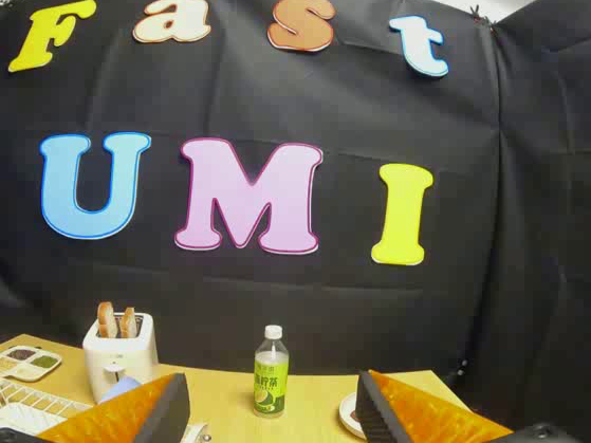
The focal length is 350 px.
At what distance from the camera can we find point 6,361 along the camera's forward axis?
497 mm

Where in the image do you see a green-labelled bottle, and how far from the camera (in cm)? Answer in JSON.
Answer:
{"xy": [271, 371], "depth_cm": 51.5}

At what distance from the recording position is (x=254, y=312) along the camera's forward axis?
0.787m

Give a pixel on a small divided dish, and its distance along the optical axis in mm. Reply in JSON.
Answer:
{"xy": [25, 361], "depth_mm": 528}

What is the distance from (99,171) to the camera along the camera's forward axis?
717 mm

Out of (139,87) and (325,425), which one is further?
(139,87)

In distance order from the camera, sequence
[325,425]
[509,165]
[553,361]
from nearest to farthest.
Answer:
[325,425] < [553,361] < [509,165]

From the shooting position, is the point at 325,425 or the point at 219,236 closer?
the point at 325,425

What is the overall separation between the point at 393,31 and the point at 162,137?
0.757 metres

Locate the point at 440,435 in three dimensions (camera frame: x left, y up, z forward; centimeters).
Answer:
(-4.6, -7.5, 8.1)

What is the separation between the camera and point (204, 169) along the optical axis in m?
0.761

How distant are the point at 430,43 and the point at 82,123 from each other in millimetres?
1021

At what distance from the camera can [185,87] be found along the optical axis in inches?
29.84

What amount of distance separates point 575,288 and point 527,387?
0.345 meters

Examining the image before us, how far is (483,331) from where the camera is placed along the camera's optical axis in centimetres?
90.2

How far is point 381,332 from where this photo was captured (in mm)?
853

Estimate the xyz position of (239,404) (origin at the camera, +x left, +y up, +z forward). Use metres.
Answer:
(0.104, -0.400, 0.570)

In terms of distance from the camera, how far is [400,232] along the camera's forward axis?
2.822ft

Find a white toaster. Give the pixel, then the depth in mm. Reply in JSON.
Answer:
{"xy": [119, 352], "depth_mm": 467}

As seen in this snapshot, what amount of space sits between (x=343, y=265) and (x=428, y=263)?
0.817ft
